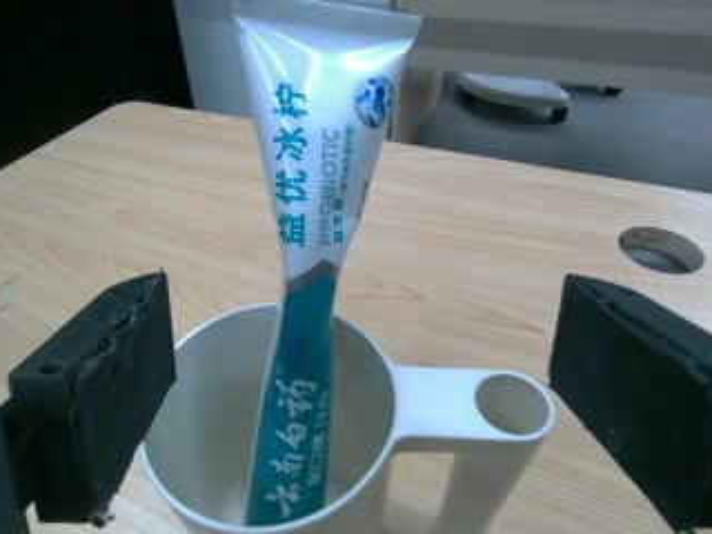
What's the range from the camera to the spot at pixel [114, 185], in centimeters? 41.1
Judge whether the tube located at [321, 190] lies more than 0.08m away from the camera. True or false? true
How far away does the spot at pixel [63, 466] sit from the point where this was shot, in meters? 0.061
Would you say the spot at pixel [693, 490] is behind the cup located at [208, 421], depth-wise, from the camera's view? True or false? false
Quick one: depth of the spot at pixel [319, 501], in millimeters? 154
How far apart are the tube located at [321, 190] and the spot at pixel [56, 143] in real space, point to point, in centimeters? 48.0
